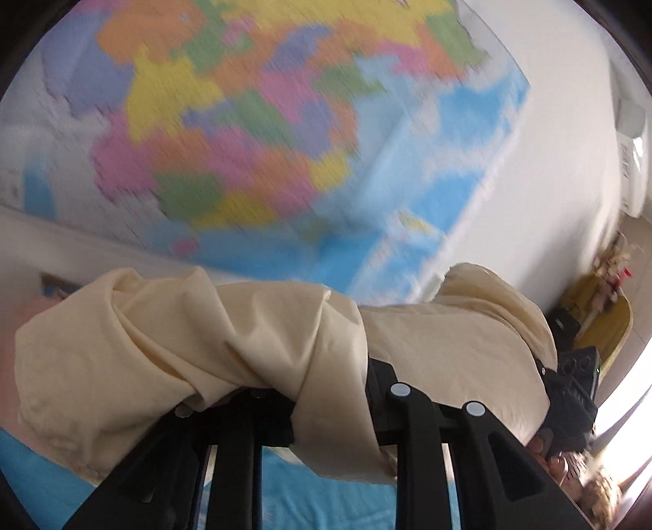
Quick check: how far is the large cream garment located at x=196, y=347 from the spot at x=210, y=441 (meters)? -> 0.036 m
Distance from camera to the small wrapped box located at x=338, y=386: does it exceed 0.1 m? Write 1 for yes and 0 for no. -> small wrapped box not visible
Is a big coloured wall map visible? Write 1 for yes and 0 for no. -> 1
